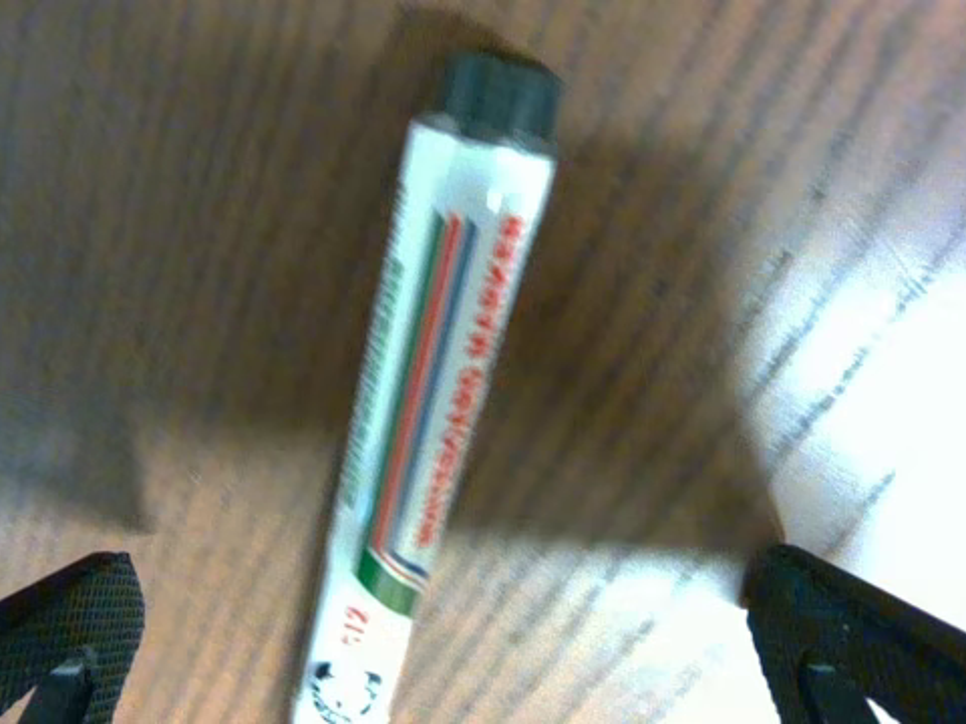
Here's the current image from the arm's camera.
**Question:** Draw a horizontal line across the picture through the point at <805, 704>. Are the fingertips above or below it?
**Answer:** above

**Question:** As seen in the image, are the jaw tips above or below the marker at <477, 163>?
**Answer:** below

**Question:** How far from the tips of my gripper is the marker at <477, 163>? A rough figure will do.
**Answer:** approximately 6 cm

